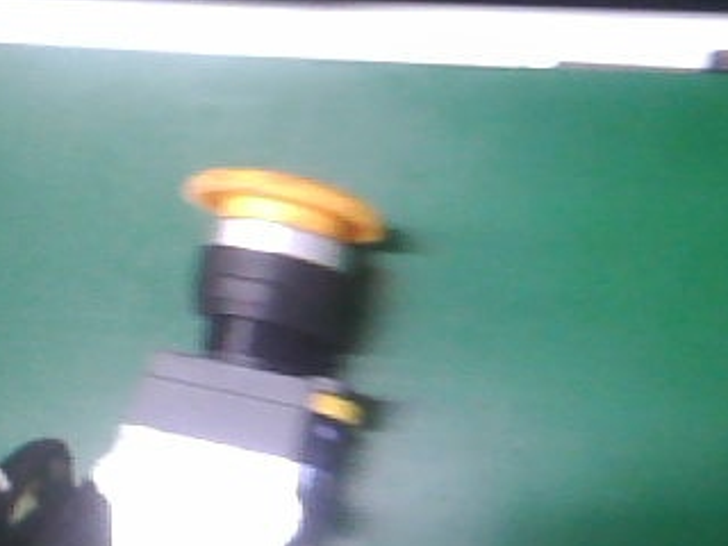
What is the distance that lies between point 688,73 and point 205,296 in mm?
112

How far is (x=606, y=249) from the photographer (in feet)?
0.746

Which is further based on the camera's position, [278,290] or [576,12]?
[576,12]

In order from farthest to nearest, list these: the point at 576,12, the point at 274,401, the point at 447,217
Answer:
the point at 576,12 → the point at 447,217 → the point at 274,401

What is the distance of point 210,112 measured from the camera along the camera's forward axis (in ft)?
0.814

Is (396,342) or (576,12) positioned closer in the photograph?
(396,342)

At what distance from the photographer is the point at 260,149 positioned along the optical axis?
244 millimetres

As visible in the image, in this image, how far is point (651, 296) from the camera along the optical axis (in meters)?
0.223

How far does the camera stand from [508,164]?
235mm

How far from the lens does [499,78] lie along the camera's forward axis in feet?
0.790

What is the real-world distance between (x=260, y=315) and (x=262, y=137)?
5.0 cm

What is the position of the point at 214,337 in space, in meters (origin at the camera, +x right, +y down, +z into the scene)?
(-0.028, 0.012, 0.218)

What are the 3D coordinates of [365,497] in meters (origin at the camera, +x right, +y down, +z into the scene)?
(0.000, 0.043, 0.221)

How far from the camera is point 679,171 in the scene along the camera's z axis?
0.230 m

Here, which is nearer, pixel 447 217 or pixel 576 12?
pixel 447 217

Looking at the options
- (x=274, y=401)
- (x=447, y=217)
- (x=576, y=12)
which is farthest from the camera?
(x=576, y=12)

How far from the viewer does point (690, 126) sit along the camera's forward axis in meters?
0.232

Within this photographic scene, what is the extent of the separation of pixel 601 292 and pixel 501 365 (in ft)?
0.083

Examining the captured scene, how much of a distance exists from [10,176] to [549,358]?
12.4 cm

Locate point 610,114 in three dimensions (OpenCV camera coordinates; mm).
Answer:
(53, -34, 235)

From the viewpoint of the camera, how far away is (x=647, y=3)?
301mm

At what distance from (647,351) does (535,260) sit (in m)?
0.029

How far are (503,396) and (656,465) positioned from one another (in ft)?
0.104
